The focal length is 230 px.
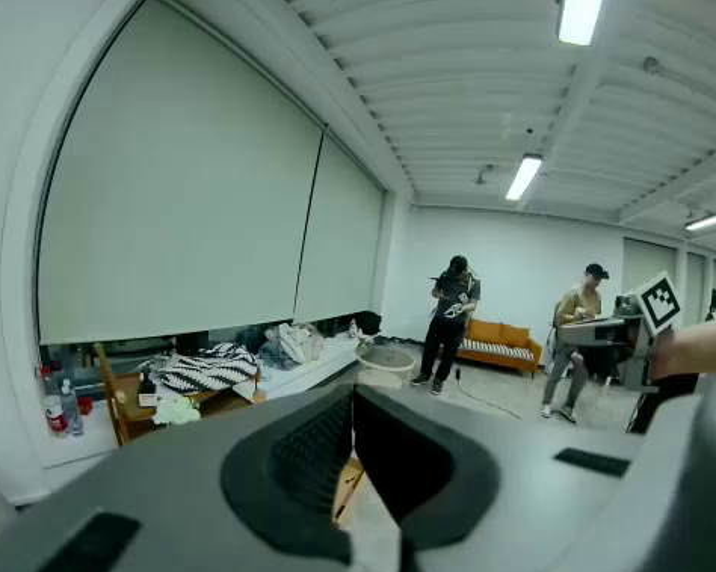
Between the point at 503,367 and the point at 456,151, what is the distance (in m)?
3.41

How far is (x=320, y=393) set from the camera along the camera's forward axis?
0.329ft

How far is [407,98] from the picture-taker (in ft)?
5.73

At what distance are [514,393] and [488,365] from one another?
946 millimetres

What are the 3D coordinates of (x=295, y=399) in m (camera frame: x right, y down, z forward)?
(-0.028, 0.051, 0.096)

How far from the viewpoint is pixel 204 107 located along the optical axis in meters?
0.94

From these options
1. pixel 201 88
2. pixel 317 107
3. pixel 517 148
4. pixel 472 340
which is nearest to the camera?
pixel 201 88

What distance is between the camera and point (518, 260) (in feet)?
11.50

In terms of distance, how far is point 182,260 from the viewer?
106.0cm

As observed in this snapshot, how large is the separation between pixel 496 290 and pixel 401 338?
1909 millimetres

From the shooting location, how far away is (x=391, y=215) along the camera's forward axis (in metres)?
3.44

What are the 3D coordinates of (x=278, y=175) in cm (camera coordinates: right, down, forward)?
(-59.8, -83.1, 156.4)

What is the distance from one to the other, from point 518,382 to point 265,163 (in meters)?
4.00

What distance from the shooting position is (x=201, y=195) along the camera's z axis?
3.564 ft

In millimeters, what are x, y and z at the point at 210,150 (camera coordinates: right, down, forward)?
(-851, -780, 1057)

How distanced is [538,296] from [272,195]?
4.22 metres

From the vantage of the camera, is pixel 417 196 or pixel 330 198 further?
pixel 417 196

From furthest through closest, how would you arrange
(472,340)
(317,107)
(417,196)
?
(417,196) → (472,340) → (317,107)

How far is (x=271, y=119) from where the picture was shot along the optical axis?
1.37 m

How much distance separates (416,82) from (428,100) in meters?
0.25

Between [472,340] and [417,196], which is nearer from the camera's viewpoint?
[472,340]

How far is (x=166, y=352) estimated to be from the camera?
146.0 cm

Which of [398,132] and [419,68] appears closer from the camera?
[419,68]
